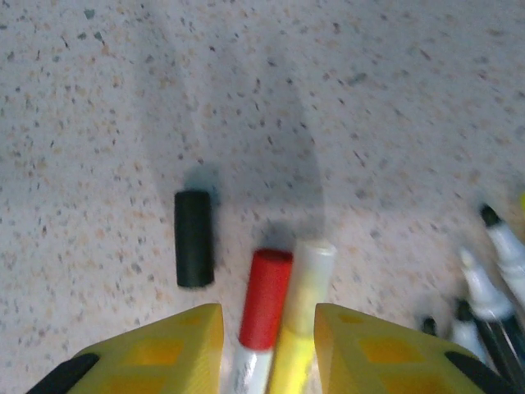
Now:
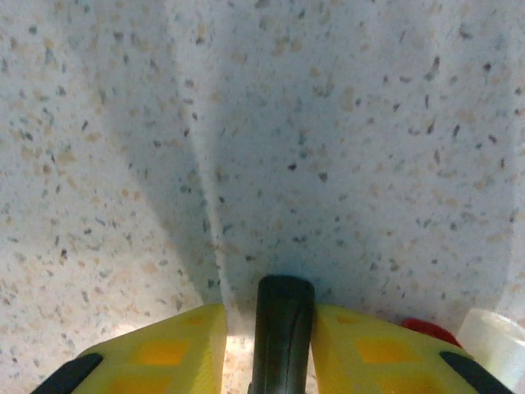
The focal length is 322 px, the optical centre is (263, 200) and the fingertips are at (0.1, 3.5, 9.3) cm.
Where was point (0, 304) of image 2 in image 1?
[5, 269]
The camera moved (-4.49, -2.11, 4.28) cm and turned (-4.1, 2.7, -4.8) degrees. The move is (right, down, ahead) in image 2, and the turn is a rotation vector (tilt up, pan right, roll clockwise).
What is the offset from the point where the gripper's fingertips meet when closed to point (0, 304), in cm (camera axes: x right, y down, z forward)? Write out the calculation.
In image 1: (5, 269)
Lens distortion: small
Corrected for the turn = (5, 269) rotated by (4.1, -2.7, 4.8) degrees = (-22, 225)
Disparity in y = 225 - 304 = -79 px
Pixels from centre = 225 - 200 = 25 px
Depth = (focal length · move down - pixels from centre · move ahead) / disparity = (322 · (-2.11) - 25 · 4.28) / (-79) = (-679.42 - 107) / (-79) = -786.42 / (-79) = 10.0 cm
Right of the camera = (x - centre x) · depth / focal length = (0 - 263) · 10.0 / 322 = -8.2 cm
Down from the camera = (y - centre y) · depth / focal length = (304 - 200) · 10.0 / 322 = 3.2 cm
Offset = (right, down, depth) - fingertips = (-8.2, 3.2, 10.0) - (0.1, 3.5, 9.3) = (-8.3, -0.3, 0.7) cm
Would closing now pinch that exact spot? no
